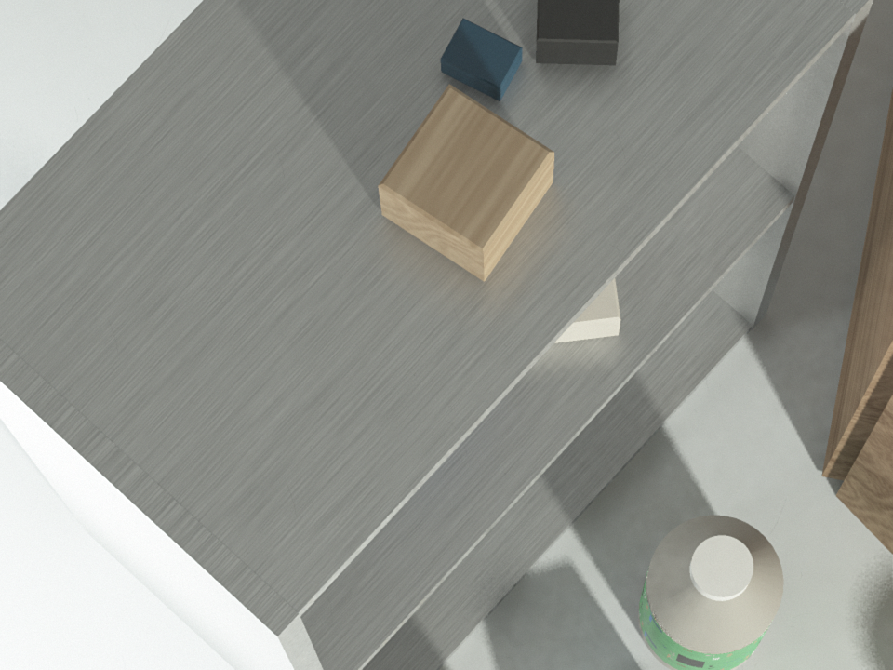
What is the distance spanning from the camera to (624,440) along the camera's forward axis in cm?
186.4

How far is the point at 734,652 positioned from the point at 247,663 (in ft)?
0.829

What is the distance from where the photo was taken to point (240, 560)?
1290 mm

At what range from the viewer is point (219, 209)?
1.318 m

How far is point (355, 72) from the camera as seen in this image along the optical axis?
132.9cm

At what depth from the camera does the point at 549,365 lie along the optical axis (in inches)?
62.54

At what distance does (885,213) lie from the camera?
1758 millimetres

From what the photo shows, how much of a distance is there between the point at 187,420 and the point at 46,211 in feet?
0.318

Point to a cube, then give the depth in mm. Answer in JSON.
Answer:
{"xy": [466, 182], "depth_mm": 1271}

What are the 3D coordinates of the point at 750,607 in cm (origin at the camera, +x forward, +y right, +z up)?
(171.0, 14.9, -13.3)

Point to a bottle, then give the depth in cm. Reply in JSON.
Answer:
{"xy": [710, 594], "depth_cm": 167.8}

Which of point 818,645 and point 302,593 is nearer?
point 302,593

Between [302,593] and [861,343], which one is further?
[861,343]

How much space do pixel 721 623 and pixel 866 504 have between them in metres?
0.148

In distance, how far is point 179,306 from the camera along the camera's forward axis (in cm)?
131.1

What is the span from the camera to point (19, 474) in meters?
1.877

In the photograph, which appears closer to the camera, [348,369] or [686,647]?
[348,369]

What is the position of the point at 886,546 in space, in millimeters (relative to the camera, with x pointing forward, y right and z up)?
(1859, 234, -113)

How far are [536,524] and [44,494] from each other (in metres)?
0.264
